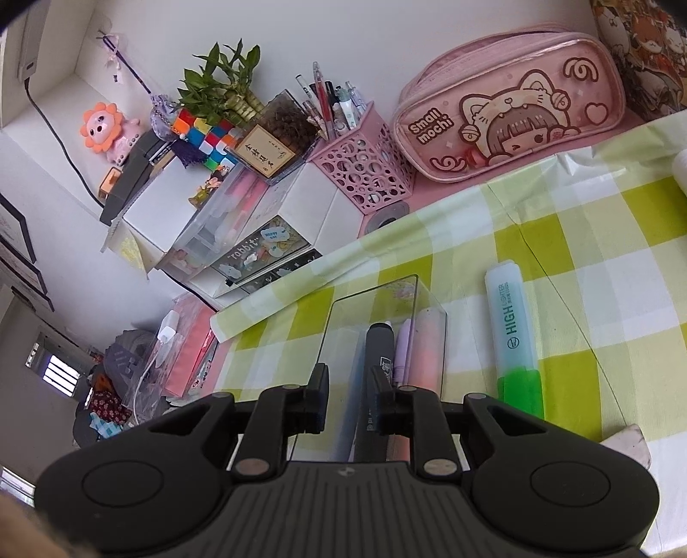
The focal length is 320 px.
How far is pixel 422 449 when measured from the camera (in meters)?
0.065

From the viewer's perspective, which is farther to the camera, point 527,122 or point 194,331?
point 194,331

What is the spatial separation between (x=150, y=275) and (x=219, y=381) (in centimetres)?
53.1

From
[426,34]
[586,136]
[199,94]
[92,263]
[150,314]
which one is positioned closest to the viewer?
[586,136]

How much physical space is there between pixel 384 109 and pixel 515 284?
0.262m

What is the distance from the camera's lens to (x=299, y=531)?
4.1 centimetres

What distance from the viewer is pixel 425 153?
270 mm

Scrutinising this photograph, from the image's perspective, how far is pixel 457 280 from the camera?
0.748 ft

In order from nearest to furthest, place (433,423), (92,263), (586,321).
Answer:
(433,423), (586,321), (92,263)

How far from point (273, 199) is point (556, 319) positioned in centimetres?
28.3

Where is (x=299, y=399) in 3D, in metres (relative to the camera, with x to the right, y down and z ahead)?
(-0.015, 0.033, 0.099)

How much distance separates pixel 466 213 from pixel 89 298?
5.164ft

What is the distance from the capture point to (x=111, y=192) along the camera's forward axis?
290 millimetres

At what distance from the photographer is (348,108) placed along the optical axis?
27.2 cm

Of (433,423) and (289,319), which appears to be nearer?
(433,423)

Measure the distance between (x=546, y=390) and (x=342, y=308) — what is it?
0.202m

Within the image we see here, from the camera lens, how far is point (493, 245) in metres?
0.222

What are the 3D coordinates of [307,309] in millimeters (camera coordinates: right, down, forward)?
(-41, 12, 344)

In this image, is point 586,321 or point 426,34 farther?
point 426,34

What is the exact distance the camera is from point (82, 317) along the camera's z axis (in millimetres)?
1575

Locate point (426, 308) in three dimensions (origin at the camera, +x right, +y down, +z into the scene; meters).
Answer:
(0.052, 0.007, 0.203)

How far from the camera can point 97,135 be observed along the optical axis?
11.90 inches

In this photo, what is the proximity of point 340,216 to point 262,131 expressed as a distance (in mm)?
130
